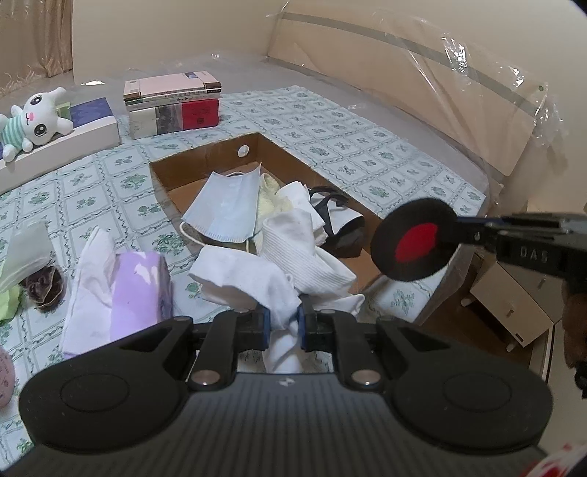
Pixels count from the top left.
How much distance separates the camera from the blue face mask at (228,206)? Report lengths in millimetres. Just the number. 364
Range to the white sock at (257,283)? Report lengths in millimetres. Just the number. 133
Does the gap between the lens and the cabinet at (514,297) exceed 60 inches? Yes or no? no
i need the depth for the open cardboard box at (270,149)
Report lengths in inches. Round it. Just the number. 19
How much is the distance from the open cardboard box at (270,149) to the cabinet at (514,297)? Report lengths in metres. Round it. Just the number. 1.08
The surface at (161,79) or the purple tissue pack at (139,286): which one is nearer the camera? purple tissue pack at (139,286)
